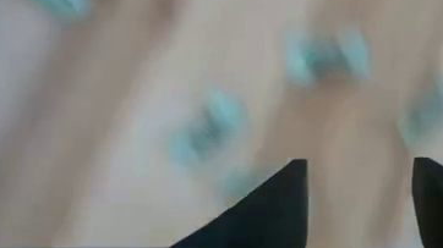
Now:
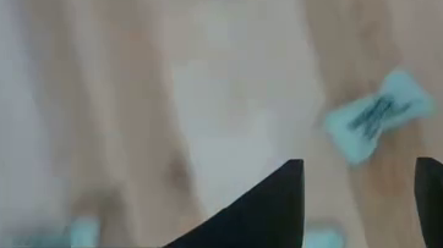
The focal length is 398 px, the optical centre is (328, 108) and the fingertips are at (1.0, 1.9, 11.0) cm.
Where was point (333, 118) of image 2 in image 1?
[297, 45]
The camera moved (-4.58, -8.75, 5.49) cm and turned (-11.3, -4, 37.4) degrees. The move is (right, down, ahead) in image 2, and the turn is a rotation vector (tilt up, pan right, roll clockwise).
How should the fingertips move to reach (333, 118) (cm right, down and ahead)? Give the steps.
In image 1: (297, 45)
Lens distortion: small
Without the rotation = (297, 45) rotated by (11.3, 4, -37.4) degrees = (264, -8)
Disparity in y = -8 - 118 = -126 px
Pixels from centre = -8 - 108 = -116 px
Depth = (focal length * move down - pixels from centre * move ahead) / disparity = (398 * (-8.75) - (-116) * 5.49) / (-126) = (-3482.5 - (-636.84)) / (-126) = -2845.66 / (-126) = 22.6 cm
Right of the camera = (x - centre x) * depth / focal length = (333 - 328) * 22.6 / 398 = 0.3 cm
Down from the camera = (y - centre y) * depth / focal length = (118 - 108) * 22.6 / 398 = 0.6 cm
From the fingertips = (right, down, depth) - fingertips = (0.3, 0.6, 22.6) - (1.0, 1.9, 11.0) = (-0.7, -1.3, 11.6) cm
Is that point where the fingertips would close? no
